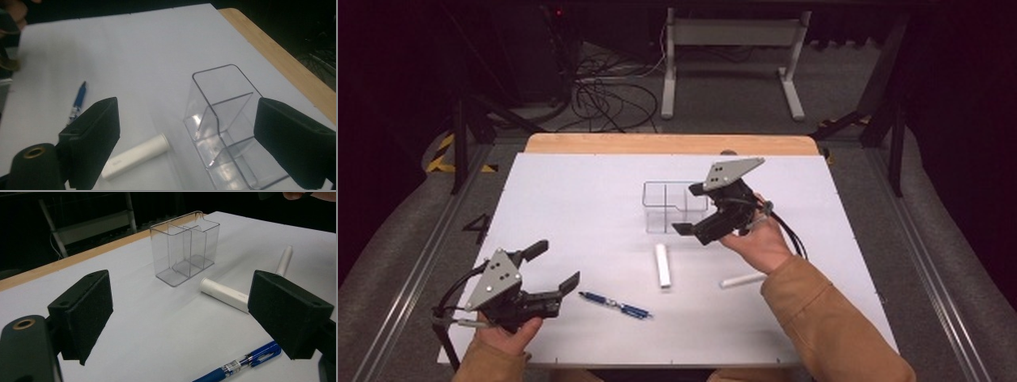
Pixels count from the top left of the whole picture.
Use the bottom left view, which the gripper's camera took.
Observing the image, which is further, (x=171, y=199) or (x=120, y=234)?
(x=171, y=199)

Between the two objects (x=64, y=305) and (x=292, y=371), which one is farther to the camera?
(x=292, y=371)

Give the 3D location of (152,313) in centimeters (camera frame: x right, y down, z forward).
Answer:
(-2.5, 4.3, 28.1)

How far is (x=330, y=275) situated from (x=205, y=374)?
1.057ft

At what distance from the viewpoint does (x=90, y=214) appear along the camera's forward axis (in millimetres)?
1945

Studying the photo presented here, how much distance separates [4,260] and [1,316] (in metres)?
1.653

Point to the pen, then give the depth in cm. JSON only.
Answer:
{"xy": [240, 363], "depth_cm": 19.8}

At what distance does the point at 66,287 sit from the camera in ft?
1.161

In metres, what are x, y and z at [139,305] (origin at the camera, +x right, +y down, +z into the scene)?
(-0.048, 0.030, 0.300)

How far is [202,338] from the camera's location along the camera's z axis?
9.47 inches

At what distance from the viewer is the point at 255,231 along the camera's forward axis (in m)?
0.516

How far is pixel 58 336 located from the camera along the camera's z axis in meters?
0.067

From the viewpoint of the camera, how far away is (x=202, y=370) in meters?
0.205

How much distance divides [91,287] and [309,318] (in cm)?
9.0

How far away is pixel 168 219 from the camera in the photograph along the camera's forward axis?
2760mm

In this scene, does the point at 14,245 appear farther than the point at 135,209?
No

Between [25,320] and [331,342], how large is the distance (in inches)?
4.37

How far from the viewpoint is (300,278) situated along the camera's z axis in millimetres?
331
